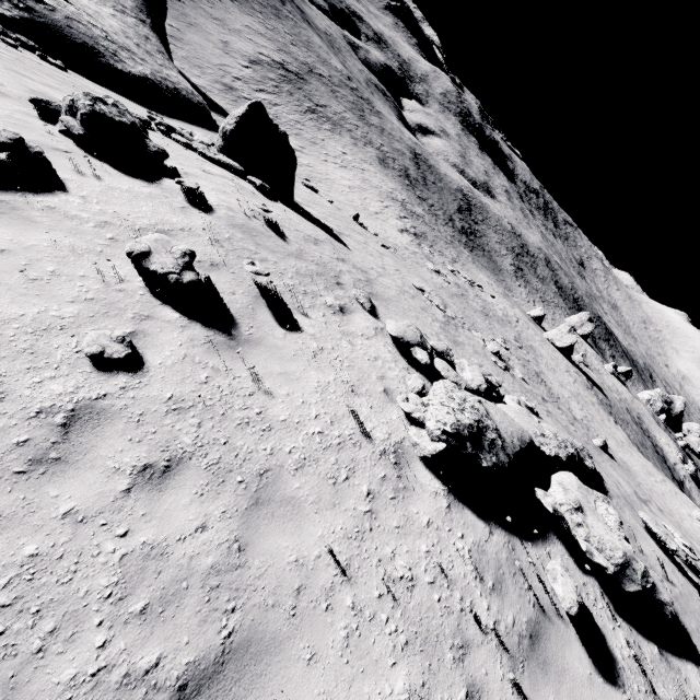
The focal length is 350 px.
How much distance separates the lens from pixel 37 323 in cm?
434

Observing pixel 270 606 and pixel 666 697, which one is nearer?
pixel 270 606

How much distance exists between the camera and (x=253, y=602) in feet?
11.7

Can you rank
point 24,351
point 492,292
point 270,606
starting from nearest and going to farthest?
point 270,606 < point 24,351 < point 492,292

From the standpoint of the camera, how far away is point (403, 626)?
3982 millimetres

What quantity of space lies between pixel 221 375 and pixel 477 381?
579cm

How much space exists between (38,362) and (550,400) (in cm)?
1904

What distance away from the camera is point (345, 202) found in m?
28.5

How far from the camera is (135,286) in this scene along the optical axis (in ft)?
18.0

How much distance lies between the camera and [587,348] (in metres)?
75.1

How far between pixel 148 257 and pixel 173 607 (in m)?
4.71

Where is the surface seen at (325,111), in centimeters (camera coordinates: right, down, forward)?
(-352, -3423, 5012)

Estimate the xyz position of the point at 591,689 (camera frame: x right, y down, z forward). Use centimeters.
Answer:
(313, 440, 454)

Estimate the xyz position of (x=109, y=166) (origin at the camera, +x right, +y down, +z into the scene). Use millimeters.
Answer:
(-5177, -3950, 7547)

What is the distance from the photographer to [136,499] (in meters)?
3.63

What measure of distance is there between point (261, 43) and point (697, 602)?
67278 millimetres

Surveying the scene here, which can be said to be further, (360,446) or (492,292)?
(492,292)

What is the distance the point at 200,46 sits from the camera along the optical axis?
3816 cm

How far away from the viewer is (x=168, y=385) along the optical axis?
4.54 meters

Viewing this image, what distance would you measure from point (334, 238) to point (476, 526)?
11415mm

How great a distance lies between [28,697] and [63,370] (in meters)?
2.93

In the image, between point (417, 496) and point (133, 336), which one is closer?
point (133, 336)

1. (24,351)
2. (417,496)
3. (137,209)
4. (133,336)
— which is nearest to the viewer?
(24,351)
